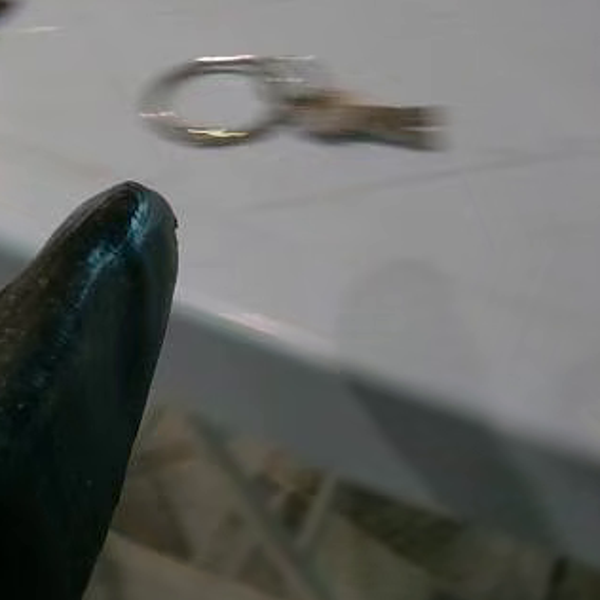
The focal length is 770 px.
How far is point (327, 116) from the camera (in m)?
0.220
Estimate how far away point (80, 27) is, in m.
0.261
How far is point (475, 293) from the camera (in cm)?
17.0
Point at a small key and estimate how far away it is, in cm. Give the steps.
Location: (325, 112)
Edge pixels: (290, 110), (439, 125)
Size in pixels = sqrt((439 - 290)^2 + (125 - 110)^2) = 150 px
Physical size: about 4.3 cm
Distance = focal length * physical size / size in pixels = 770 * 4.3 / 150 = 22.1 cm
